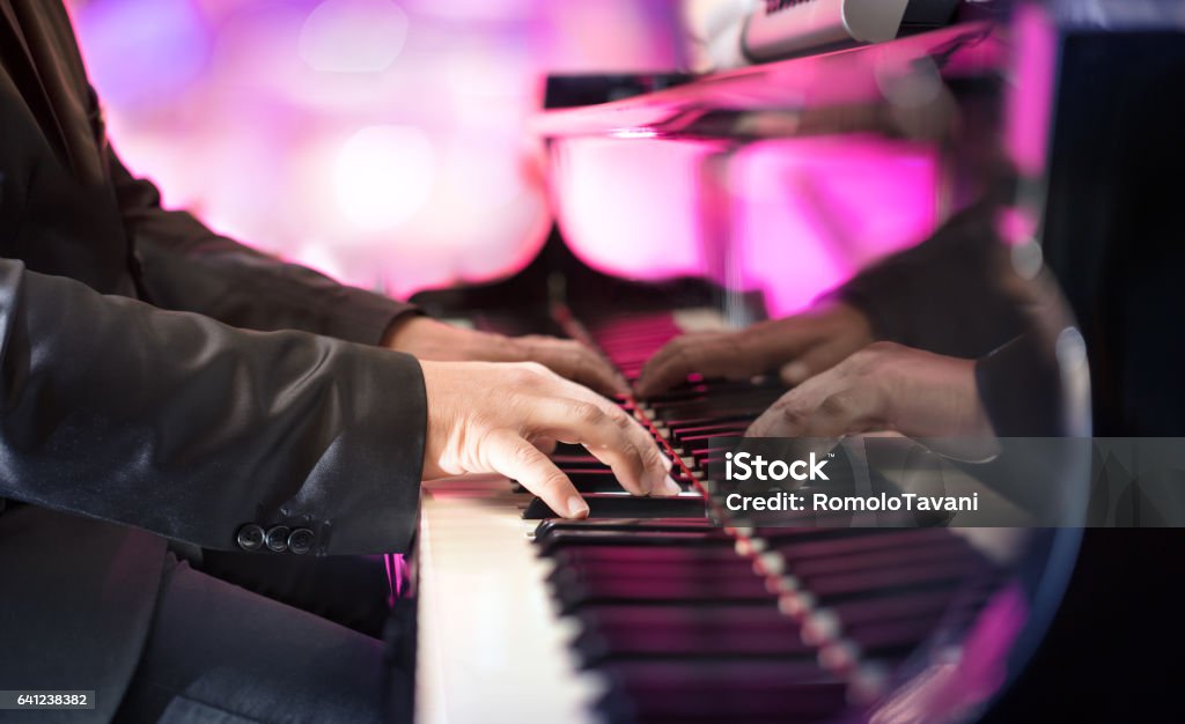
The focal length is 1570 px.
Operator: How long is the black piano key at x=625, y=508 in actual size?
Robot: ~0.09 m
Operator: i need the depth for the black piano key at x=625, y=508
Robot: ~0.80 m
Operator: Can I get the width of the black piano key at x=625, y=508?
Robot: ~0.01 m
